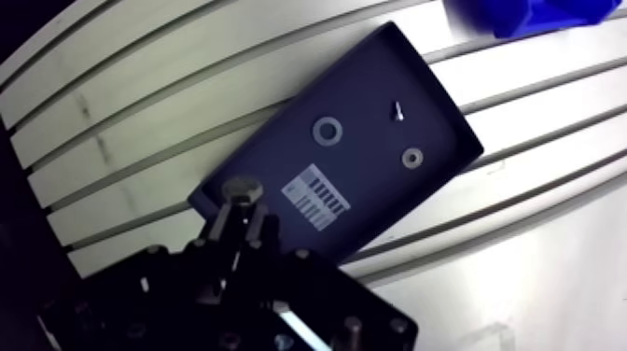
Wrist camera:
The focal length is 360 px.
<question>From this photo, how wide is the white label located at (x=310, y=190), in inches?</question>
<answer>1.4</answer>
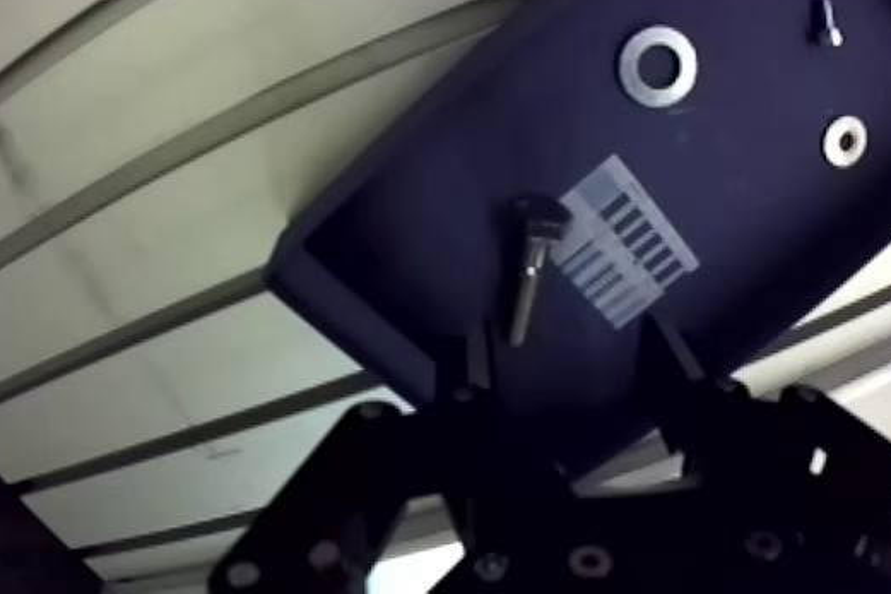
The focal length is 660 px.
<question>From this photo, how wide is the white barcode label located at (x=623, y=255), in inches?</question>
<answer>1.4</answer>
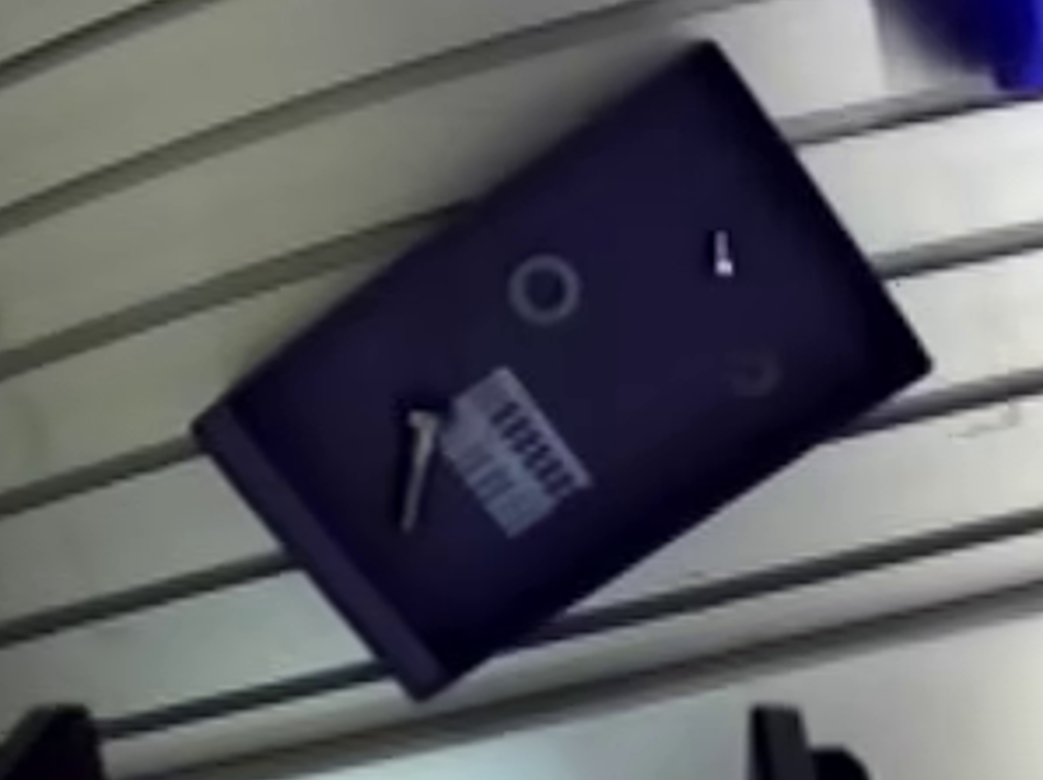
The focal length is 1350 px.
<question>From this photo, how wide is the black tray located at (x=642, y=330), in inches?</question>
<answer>4.9</answer>
